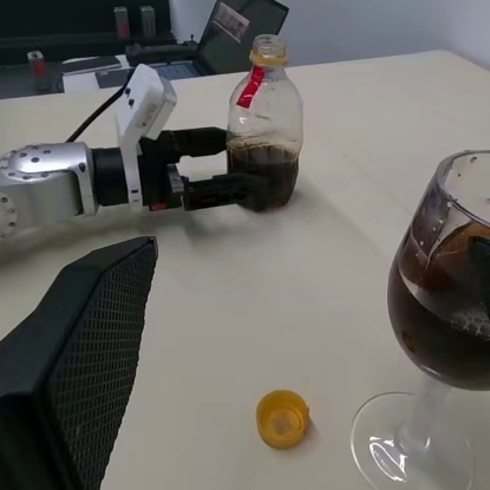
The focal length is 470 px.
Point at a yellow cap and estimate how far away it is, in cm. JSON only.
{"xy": [280, 410], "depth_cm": 28.0}
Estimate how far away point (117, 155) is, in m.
0.384
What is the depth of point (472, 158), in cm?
20.1
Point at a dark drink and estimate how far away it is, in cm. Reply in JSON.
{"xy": [273, 162], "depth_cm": 42.5}
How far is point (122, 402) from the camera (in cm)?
8.0
